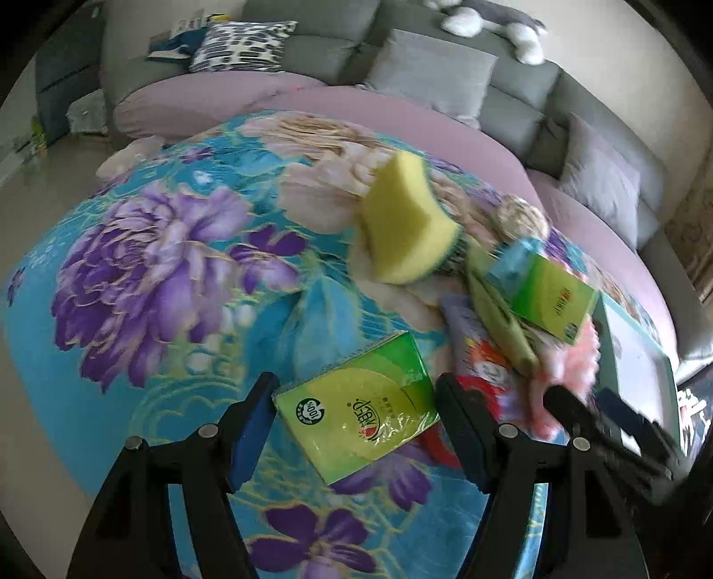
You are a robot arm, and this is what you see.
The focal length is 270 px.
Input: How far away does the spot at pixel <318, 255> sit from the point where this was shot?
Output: 0.214 meters
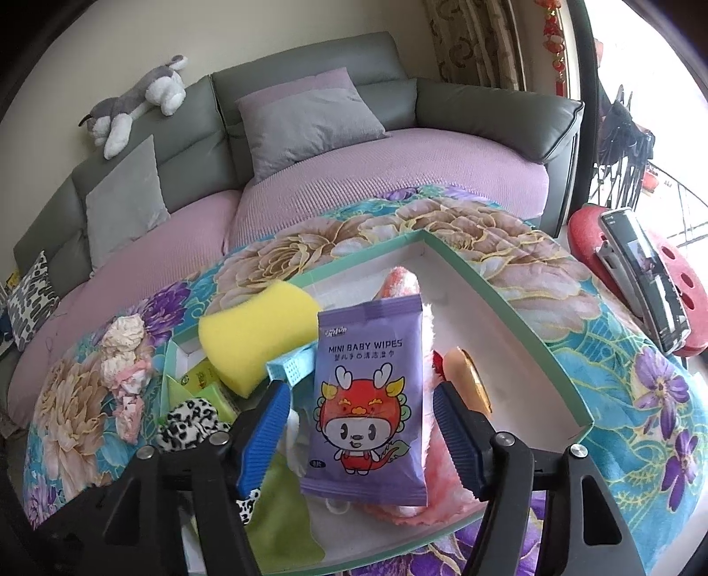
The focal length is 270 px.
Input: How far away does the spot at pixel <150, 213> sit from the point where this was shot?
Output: 0.646 meters
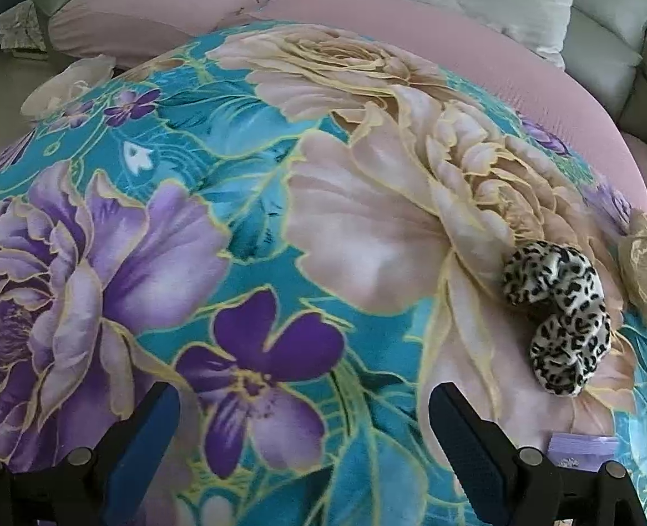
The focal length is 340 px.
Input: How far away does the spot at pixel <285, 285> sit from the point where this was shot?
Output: 0.145 meters
